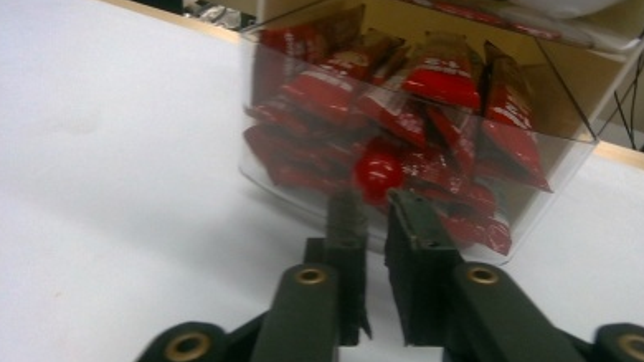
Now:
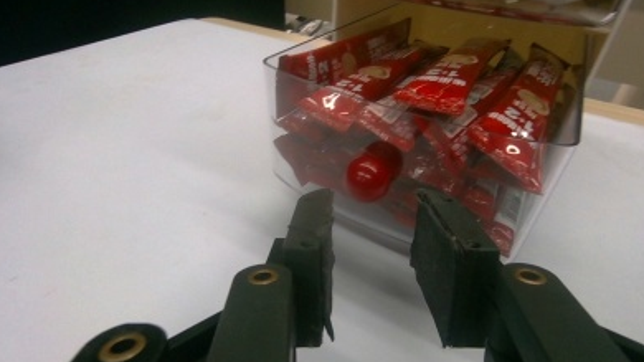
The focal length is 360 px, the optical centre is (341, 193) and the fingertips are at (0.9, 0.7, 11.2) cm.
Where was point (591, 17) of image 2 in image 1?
[606, 40]
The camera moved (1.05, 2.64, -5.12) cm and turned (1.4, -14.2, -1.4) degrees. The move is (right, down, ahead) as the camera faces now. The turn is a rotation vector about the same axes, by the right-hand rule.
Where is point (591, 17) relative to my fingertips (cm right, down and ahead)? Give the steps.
In image 1: (606, 40)
Lens distortion: small
Without the rotation = (606, 40) rotated by (-1.4, 14.2, 1.4) degrees = (779, 21)
Shift in x = 779 - 591 = 188 px
Pixels from centre = 779 - 341 = 438 px
Depth = (focal length * move right - pixels from centre * move ahead) / shift = (360 * 1.05 - 438 * (-5.12)) / 188 = (378 - (-2242.56)) / 188 = 2620.56 / 188 = 13.9 cm
Right of the camera ~ 9.8 cm
Down from the camera ~ -6.9 cm
From the fingertips = (right, down, depth) - fingertips = (9.8, -6.9, 13.9) - (0.9, 0.7, 11.2) = (8.9, -7.6, 2.7) cm
Between the fingers? no
